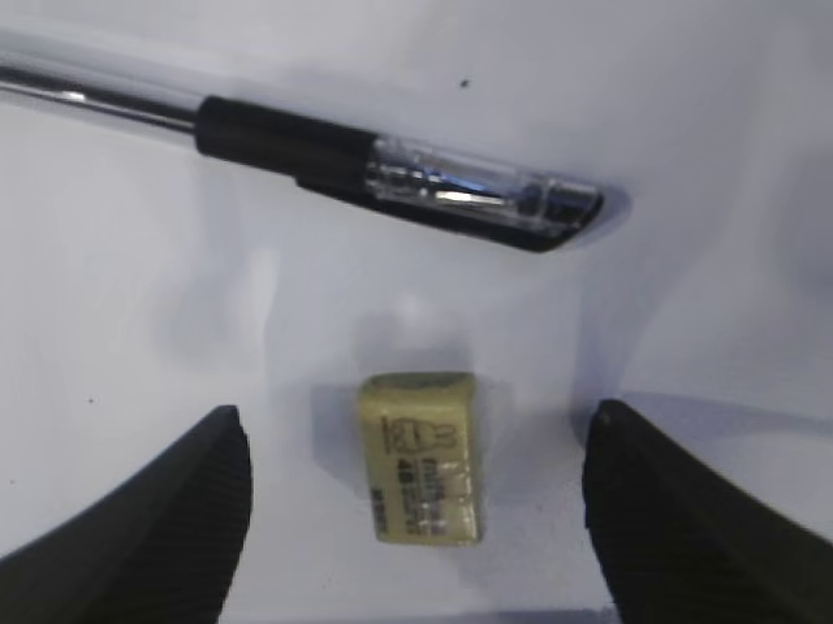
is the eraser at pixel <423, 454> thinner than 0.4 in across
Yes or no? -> no
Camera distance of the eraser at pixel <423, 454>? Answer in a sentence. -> Looking through the camera, the eraser at pixel <423, 454> is about 119 mm away.
